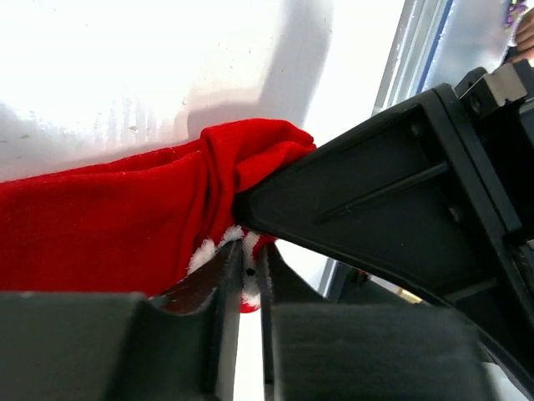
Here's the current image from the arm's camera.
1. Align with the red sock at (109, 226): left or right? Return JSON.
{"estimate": "left"}
